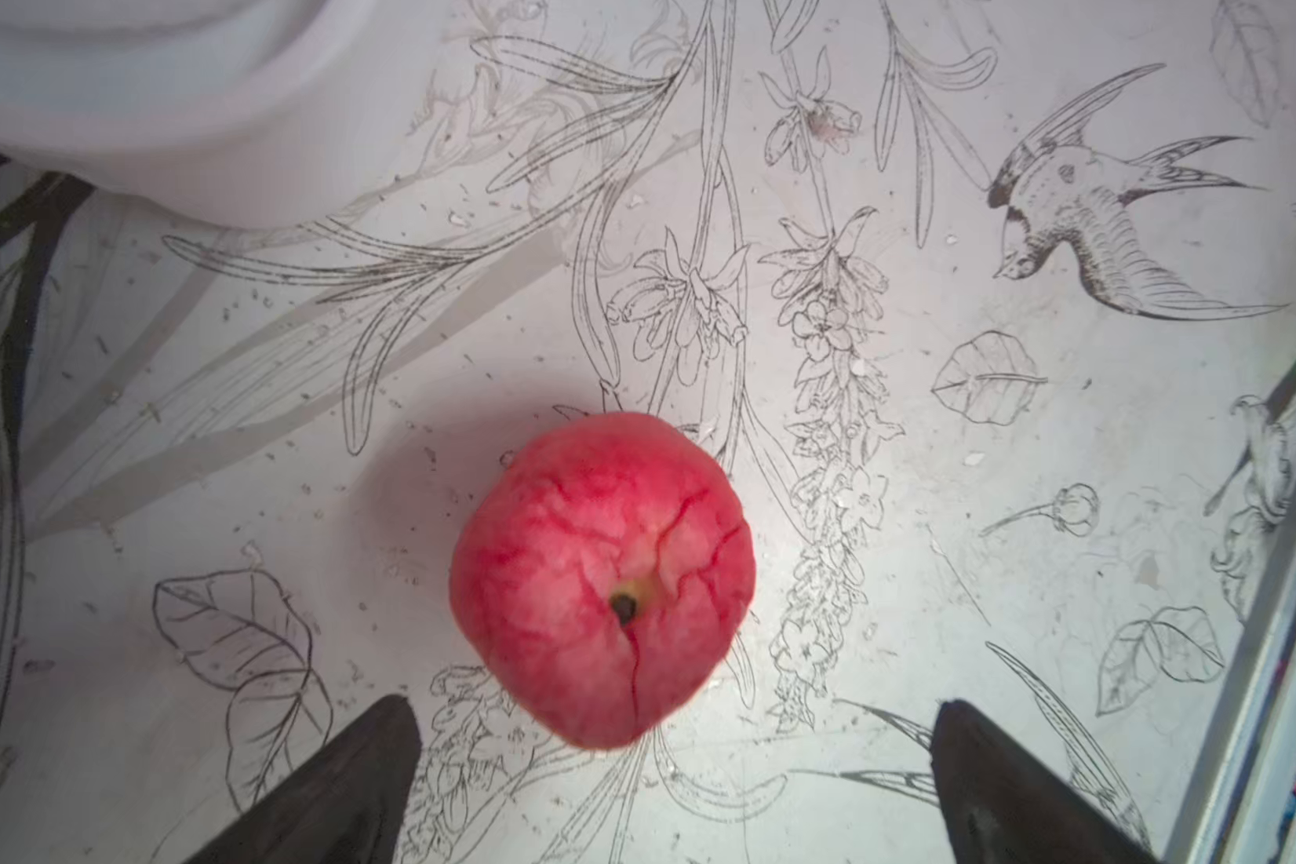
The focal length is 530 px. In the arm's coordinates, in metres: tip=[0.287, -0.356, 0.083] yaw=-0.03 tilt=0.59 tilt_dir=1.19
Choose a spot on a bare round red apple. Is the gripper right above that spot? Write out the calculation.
Bare round red apple: at (605, 548)
Spot straight below the gripper: (669, 710)
Gap right in the picture ≈ -0.013 m
Gap up in the picture ≈ 0.030 m
Picture right, in the arm's axes = (cos(yaw), sin(yaw)) = (cos(-0.03), sin(-0.03)) = (1.000, -0.030)
Picture up, in the arm's axes = (-sin(yaw), cos(yaw)) = (0.030, 1.000)
Move = gap right × picture right + gap up × picture up = -0.013 × (1.000, -0.030) + 0.030 × (0.030, 1.000) = (-0.012, 0.030) m
Target = tip + move = (0.287, -0.356) + (-0.012, 0.030) = (0.275, -0.326) m
Length of the move = √((-0.012)² + 0.030²) = 0.032 m
Lined up (within 0.02 m)? 0.032 ≥ 0.02, so no
